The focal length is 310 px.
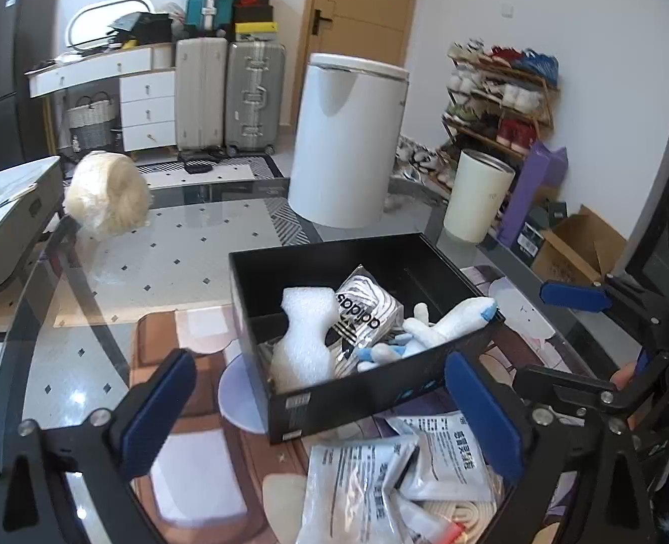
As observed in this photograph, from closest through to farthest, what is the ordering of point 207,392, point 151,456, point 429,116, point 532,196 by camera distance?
point 151,456 < point 207,392 < point 532,196 < point 429,116

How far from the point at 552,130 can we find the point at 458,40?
0.99 m

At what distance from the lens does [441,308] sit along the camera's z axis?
0.873 feet

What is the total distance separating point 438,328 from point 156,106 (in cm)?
191.8

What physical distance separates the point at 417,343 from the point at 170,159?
1.95 m

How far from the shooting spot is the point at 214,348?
0.23m

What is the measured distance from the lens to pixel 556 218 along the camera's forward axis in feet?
3.90

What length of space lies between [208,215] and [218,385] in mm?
263

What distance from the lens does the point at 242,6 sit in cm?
127.6

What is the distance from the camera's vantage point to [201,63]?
132.6 cm

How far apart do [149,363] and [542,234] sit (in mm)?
1376

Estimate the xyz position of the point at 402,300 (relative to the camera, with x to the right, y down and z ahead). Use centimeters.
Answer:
(7.0, 3.0, 31.2)

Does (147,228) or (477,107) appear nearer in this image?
(147,228)

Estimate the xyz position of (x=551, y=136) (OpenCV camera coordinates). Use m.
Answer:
(1.191, -0.720, 1.250)

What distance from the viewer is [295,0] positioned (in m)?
1.57

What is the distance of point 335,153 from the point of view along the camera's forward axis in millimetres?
363

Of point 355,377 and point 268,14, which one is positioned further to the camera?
point 268,14

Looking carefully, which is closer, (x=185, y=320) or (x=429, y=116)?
(x=185, y=320)

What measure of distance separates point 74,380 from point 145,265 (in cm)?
15.6

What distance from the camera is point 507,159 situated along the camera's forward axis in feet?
4.91

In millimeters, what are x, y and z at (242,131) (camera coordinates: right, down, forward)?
(-561, -862, 1702)

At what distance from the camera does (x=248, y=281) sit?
229 mm

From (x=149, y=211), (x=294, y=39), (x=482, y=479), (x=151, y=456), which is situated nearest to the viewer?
(x=151, y=456)
